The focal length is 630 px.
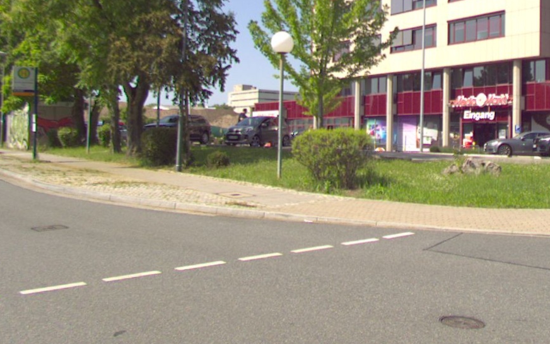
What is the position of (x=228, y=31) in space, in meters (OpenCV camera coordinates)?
(-1.43, -4.27, 20.01)

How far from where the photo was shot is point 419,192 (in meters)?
12.3

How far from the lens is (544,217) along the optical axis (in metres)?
9.49

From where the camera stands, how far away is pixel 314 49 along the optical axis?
17.8 meters

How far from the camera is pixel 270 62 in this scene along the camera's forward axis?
17.1m

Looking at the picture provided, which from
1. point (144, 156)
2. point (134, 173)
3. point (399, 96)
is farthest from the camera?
point (399, 96)

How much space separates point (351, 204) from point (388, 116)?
47784 mm

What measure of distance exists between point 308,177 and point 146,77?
7.41m

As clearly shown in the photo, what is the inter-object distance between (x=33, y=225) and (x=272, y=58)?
26.7ft

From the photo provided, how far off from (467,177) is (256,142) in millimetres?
17272

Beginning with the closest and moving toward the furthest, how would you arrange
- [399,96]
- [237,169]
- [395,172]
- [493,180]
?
[493,180]
[395,172]
[237,169]
[399,96]

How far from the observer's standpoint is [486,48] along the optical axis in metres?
46.7

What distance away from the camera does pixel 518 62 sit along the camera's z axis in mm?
44717

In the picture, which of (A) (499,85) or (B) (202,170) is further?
(A) (499,85)

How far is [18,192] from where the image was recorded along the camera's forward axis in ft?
49.8

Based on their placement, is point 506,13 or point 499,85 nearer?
point 506,13

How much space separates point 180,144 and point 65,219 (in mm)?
8984

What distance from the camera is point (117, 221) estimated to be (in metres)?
10.4

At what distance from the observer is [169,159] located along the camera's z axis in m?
21.9

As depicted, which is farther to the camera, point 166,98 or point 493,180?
point 166,98

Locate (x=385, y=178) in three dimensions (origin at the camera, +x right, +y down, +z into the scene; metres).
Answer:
(2.31, 0.15, 13.10)

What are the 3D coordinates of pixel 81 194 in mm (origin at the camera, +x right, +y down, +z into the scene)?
(-3913, 415, 13997)

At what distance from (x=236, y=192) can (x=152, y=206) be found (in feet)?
6.78
